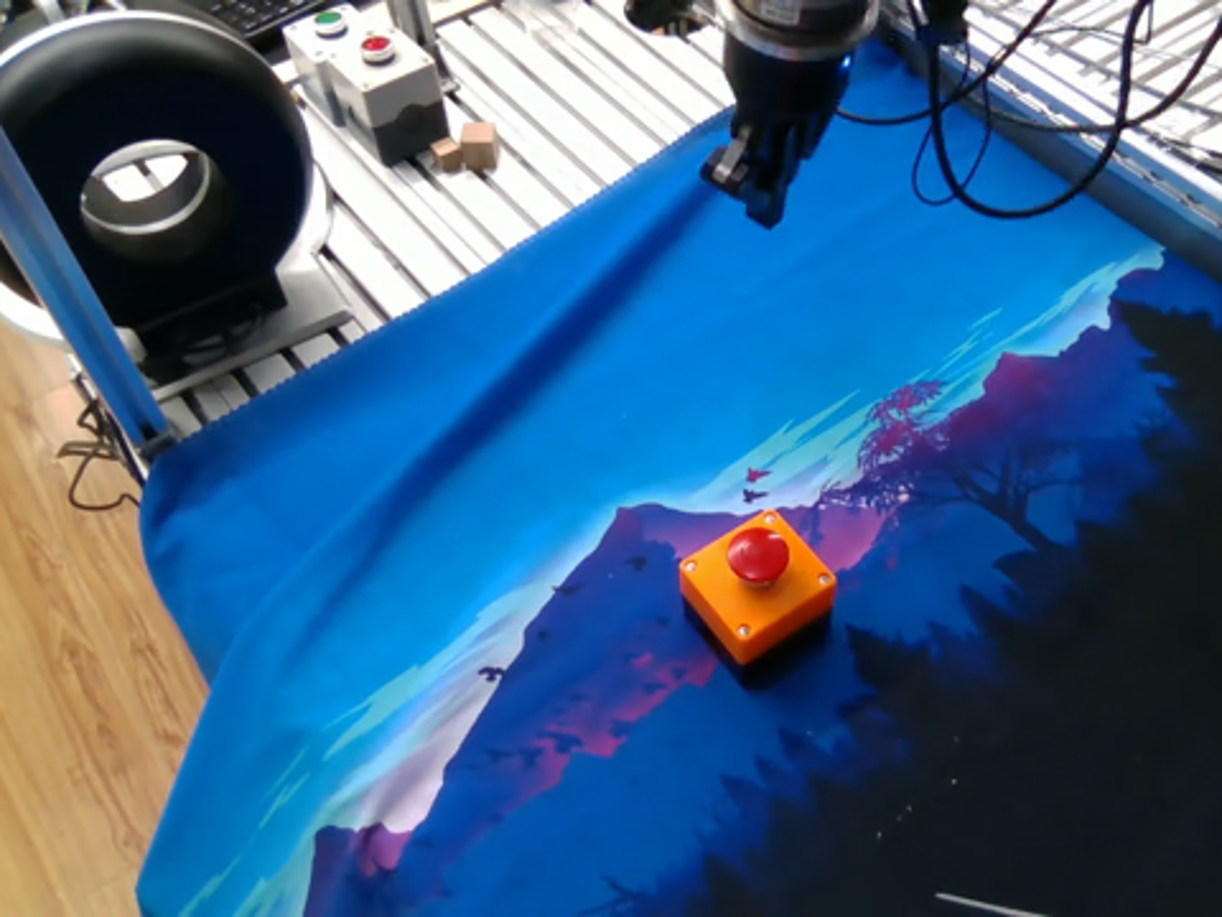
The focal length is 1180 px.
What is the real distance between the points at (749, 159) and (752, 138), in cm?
5.7
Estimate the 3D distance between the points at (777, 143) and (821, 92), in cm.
5.7
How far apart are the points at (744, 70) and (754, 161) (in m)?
0.101
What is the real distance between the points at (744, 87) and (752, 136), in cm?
2.9
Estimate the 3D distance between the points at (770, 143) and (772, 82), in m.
0.057
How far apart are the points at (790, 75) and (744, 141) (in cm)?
5.7
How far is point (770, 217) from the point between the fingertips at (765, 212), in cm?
1.4
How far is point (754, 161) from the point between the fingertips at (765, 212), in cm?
5.1
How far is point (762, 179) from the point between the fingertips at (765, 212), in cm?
5.6
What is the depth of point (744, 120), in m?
0.676
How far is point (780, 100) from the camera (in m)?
0.651
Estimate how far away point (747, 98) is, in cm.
65.9
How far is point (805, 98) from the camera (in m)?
0.650
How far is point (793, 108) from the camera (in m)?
0.656
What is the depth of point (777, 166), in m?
0.719
